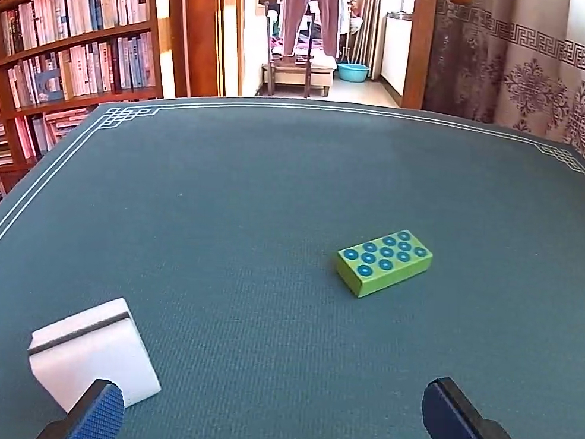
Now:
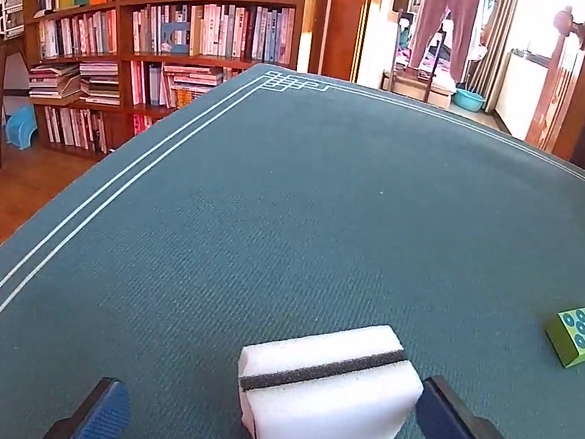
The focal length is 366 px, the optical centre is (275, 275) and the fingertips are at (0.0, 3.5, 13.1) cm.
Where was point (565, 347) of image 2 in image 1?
[352, 280]
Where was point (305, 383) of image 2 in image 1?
[59, 345]
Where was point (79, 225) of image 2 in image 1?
out of view
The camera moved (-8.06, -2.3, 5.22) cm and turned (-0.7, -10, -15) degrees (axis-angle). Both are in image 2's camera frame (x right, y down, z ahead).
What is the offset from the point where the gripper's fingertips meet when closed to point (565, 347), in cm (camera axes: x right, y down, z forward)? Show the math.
Match in image 1: (352, 280)
Lens distortion: too large to triangulate
Depth: about 15.4 cm
Right of the camera: about 16.2 cm
Down from the camera: about 4.0 cm
From the fingertips = (right, down, depth) - fingertips = (16.2, 4.0, 15.4) - (0.0, 3.5, 13.1) = (16.2, 0.5, 2.3) cm
If I closed now, would that point be between the fingertips? no
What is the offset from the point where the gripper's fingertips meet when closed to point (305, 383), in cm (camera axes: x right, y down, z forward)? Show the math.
Match in image 1: (59, 345)
Lens distortion: too large to triangulate
Depth: about 9.9 cm
Right of the camera = (x - centre x) * depth / focal length = (305 - 275) * 9.9 / 366 = 0.8 cm
Down from the camera = (y - centre y) * depth / focal length = (383 - 275) * 9.9 / 366 = 2.9 cm
From the fingertips = (right, down, depth) - fingertips = (0.8, 2.9, 9.9) - (0.0, 3.5, 13.1) = (0.8, -0.6, -3.2) cm
If I closed now, would that point be between the fingertips? maybe
